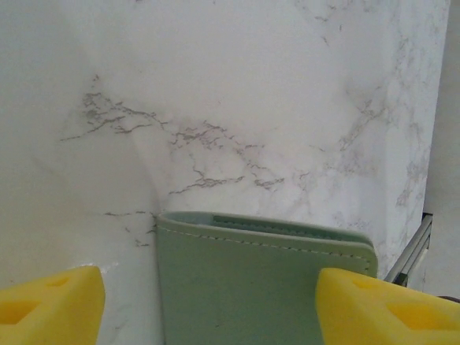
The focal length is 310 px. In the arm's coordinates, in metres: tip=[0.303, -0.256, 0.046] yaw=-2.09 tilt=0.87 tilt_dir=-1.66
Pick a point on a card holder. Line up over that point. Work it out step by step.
Card holder: pixel (259, 291)
Going straight down, the gripper lands at: (143, 252)
Gap right in the picture ≈ 0.016 m
Gap up in the picture ≈ -0.007 m
Picture right, in the arm's axes = (cos(yaw), sin(yaw)) = (cos(-2.09), sin(-2.09)) = (-0.496, -0.868)
Picture up, in the arm's axes = (-sin(yaw), cos(yaw)) = (0.868, -0.496)
Move = gap right × picture right + gap up × picture up = 0.016 × (-0.496, -0.868) + (-0.007) × (0.868, -0.496) = (-0.014, -0.010) m
New position = tip + move = (0.303, -0.256) + (-0.014, -0.010) = (0.289, -0.266) m
Distance to move = √((-0.014)² + (-0.010)²) = 0.017 m
Already lined up (within 0.02 m)? 0.017 < 0.02, so yes
